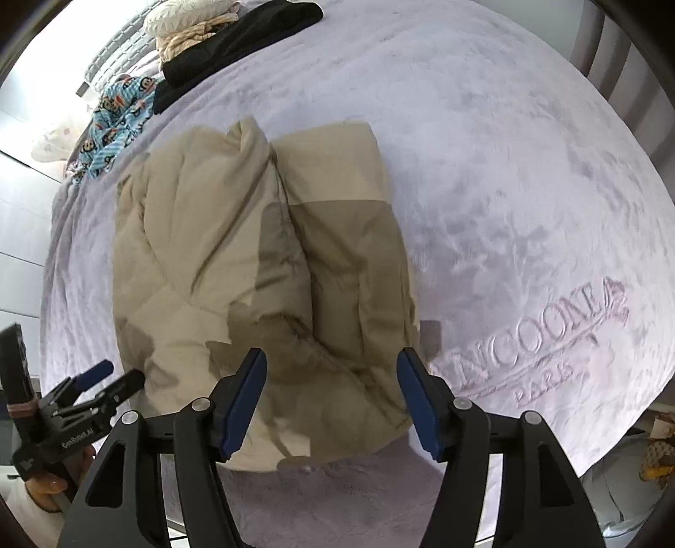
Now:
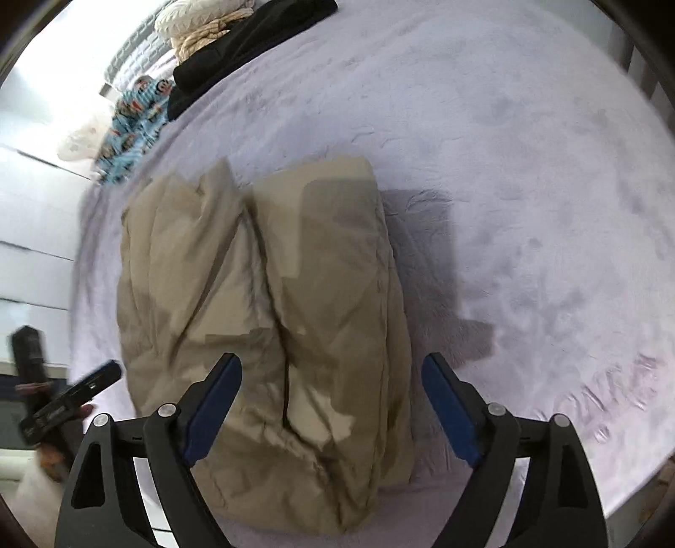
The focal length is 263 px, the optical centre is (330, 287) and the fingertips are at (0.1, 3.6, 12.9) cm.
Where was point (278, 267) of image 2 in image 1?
[302, 198]
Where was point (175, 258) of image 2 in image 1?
[210, 186]
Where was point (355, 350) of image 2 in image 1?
[378, 250]
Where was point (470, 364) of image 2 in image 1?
[462, 281]
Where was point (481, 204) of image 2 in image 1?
[456, 166]
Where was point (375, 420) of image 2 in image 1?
[401, 314]
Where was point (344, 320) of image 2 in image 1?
[367, 227]
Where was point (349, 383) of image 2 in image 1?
[376, 281]
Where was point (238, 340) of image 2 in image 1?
[270, 256]
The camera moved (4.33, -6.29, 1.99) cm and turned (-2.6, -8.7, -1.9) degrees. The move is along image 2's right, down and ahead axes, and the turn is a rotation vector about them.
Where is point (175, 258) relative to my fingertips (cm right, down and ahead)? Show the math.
Match in image 1: (210, 186)
Lens distortion: too large to triangulate
Estimated depth ≈ 14.6 cm
Right of the camera ≈ -9.9 cm
Down from the camera ≈ -1.9 cm
From the fingertips = (right, down, depth) - fingertips = (-9.9, -1.9, 14.6) - (0.1, 3.6, 12.9) = (-10.0, -5.5, 1.7) cm
Between the fingers? no
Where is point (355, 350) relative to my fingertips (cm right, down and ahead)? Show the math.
Match in image 1: (378, 250)
Lens distortion: small
Corrected for the turn = (378, 250) rotated by (2.6, 8.7, 1.9) degrees = (423, 238)
Shift in y = 238 - 350 = -112 px
Pixels from centre = 238 - 287 = -49 px
Depth = (focal length * move down - pixels from centre * move ahead) / shift = (263 * (-6.29) - (-49) * 1.99) / (-112) = (-1654.27 - (-97.51)) / (-112) = -1556.76 / (-112) = 13.9 cm
Right of the camera = (x - centre x) * depth / focal length = (355 - 330) * 13.9 / 263 = 1.3 cm
Down from the camera = (y - centre y) * depth / focal length = (350 - 287) * 13.9 / 263 = 3.3 cm
From the fingertips = (right, down, depth) - fingertips = (1.3, 3.3, 13.9) - (0.1, 3.6, 12.9) = (1.2, -0.3, 1.0) cm
Between the fingers? maybe
